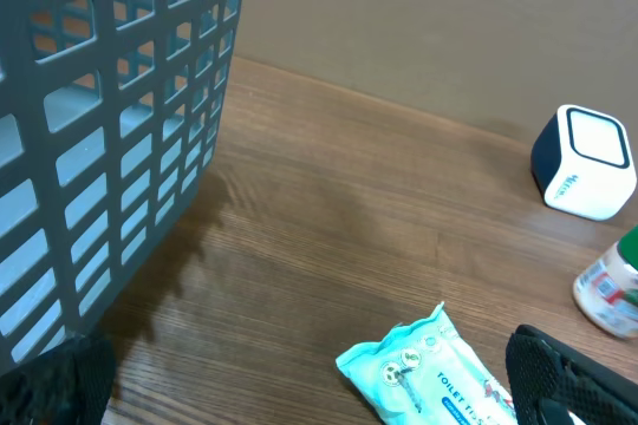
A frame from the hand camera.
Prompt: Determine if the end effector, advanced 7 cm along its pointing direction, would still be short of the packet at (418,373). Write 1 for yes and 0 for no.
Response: 1

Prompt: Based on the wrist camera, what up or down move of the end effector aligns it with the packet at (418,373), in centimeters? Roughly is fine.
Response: 11 down

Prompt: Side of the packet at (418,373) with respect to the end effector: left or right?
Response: right

